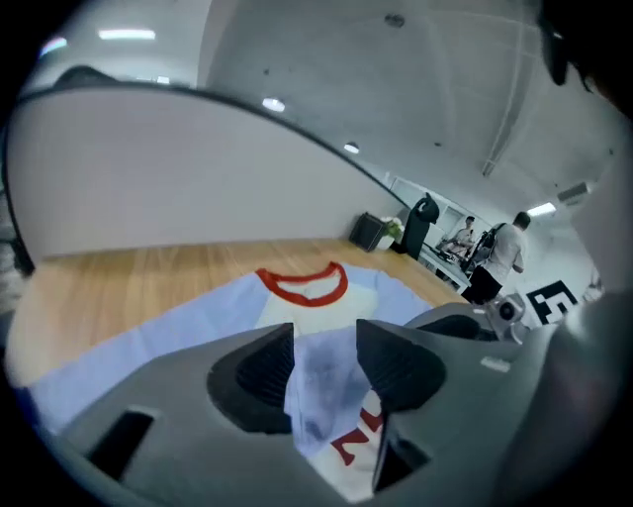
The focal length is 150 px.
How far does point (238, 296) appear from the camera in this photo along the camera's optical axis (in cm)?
17.1

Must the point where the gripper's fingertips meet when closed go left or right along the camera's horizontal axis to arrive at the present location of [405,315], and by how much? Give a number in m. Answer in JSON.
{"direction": "right", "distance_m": 0.164}

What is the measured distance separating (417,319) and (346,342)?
9.0 cm

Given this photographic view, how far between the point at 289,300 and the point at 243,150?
24.1 centimetres

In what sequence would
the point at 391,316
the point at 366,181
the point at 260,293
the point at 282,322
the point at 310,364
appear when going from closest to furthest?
the point at 310,364
the point at 282,322
the point at 260,293
the point at 391,316
the point at 366,181

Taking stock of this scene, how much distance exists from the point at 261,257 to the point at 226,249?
0.07 m

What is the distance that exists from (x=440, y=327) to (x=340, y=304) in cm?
14.8

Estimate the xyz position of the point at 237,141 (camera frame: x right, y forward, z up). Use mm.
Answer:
(-127, 179, 165)

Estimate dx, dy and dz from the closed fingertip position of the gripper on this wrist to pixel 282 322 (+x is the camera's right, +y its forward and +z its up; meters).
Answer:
(-0.055, 0.057, -0.034)

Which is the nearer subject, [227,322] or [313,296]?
[227,322]

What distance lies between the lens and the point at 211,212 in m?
0.21

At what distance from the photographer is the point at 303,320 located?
0.18 m

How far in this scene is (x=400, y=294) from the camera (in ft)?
1.07

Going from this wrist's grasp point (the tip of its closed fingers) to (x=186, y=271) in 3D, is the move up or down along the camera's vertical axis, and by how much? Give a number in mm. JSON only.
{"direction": "up", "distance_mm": 23}

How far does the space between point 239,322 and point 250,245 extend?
7.01 inches

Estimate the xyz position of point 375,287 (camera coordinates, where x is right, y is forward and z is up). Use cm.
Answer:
(12.4, 32.7, -8.7)

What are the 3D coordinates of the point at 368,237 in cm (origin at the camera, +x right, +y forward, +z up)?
(16.6, 51.2, 4.6)

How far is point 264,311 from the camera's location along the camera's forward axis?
171 mm

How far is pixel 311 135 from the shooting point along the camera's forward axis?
0.25 metres

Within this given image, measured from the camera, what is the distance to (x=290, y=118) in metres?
4.48

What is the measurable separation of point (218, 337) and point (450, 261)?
207.1 cm

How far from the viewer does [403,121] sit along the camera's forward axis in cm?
301.6

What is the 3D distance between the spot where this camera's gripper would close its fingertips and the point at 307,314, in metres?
0.10

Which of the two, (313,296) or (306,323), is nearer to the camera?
(306,323)

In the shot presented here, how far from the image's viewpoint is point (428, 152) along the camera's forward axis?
375.2 centimetres

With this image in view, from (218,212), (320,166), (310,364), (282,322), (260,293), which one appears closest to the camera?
(310,364)

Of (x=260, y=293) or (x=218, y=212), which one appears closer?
(x=260, y=293)
